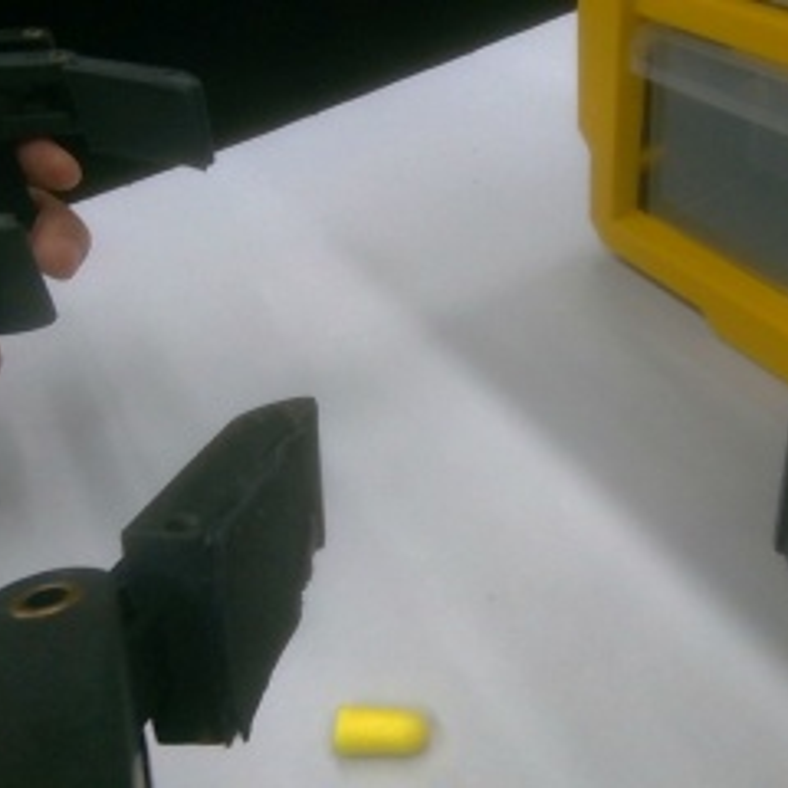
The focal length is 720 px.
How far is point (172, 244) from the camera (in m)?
0.366
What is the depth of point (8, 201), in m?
0.210
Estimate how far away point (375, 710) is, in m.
0.190
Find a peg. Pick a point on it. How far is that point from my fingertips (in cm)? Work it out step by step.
Where the fingertips would meet: at (541, 435), depth ≈ 11.2 cm
Peg: at (382, 730), depth ≈ 18.6 cm
Forward = object depth − fingertip depth = 18.6 − 11.2 = 7.4 cm
Right of the fingertips ≈ -3.6 cm
Down from the fingertips ≈ 8.2 cm
Distance = √(forward² + right² + down²) = √(7.4² + (-3.6)² + 8.2²) = 11.6 cm
